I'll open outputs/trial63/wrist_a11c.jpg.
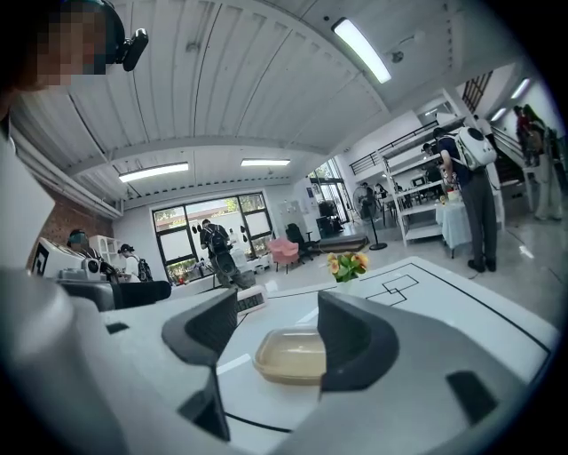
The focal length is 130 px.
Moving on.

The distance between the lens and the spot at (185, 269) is 3.3 metres.
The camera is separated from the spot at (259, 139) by 2.4 metres.
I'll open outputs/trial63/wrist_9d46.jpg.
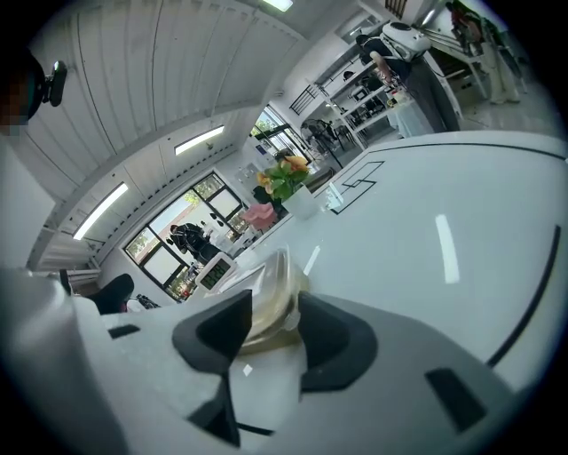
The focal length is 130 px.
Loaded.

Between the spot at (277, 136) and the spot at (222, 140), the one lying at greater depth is the spot at (277, 136).
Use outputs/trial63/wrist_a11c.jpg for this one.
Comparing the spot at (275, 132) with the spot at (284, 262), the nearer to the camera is the spot at (275, 132).
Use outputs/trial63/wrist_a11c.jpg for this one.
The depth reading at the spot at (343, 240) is 3.2 metres.
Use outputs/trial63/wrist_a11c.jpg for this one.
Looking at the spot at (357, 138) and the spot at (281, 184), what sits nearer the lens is the spot at (357, 138).
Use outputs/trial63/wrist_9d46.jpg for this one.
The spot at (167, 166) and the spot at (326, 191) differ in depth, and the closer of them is the spot at (326, 191).
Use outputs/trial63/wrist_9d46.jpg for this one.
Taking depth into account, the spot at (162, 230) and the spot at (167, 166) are 1.7 metres apart.
